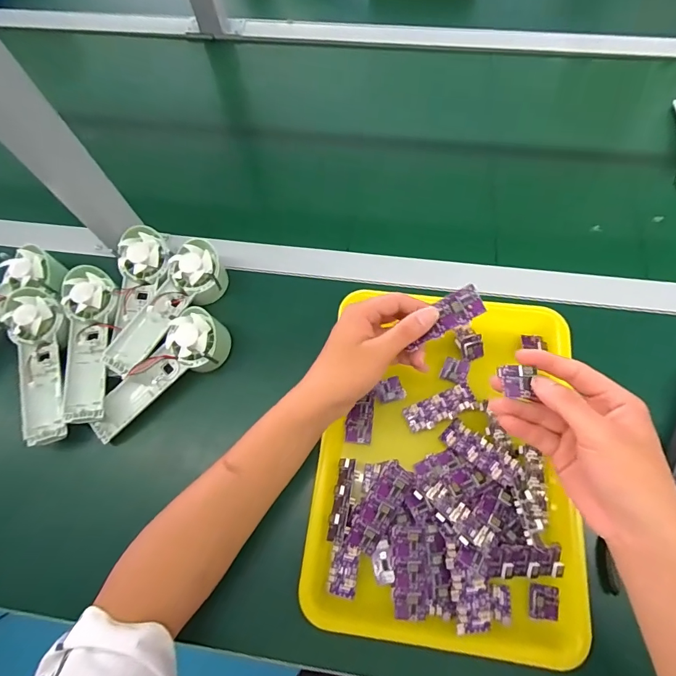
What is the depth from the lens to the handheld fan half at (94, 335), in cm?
47.1
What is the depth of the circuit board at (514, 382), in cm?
32.5
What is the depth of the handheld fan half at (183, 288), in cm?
48.4
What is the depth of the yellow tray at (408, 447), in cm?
41.4
